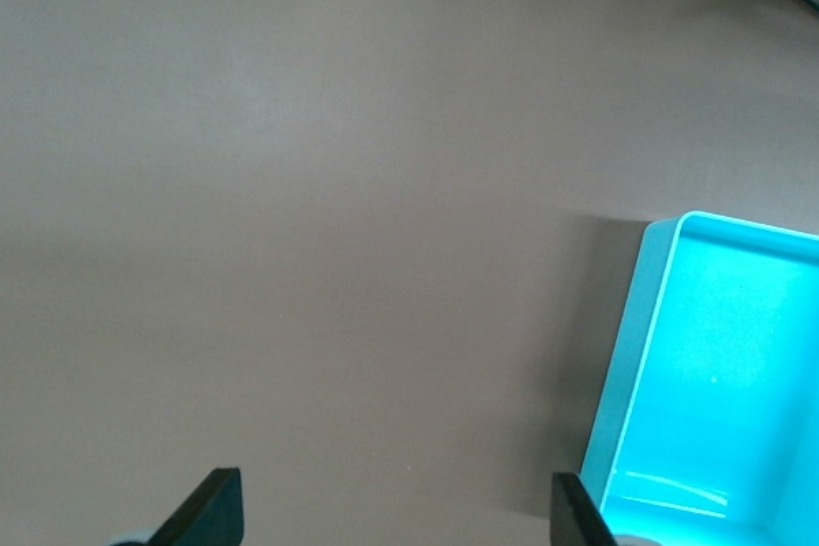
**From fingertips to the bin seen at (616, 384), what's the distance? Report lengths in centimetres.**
approx. 40.7 centimetres

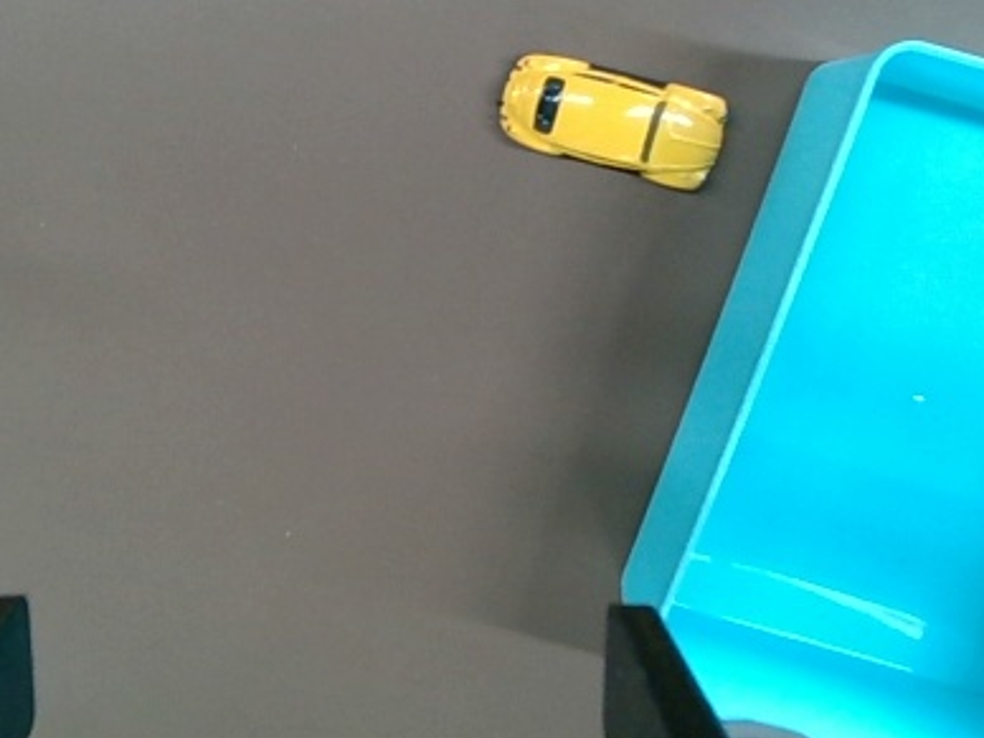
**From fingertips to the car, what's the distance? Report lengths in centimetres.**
approx. 33.9 centimetres

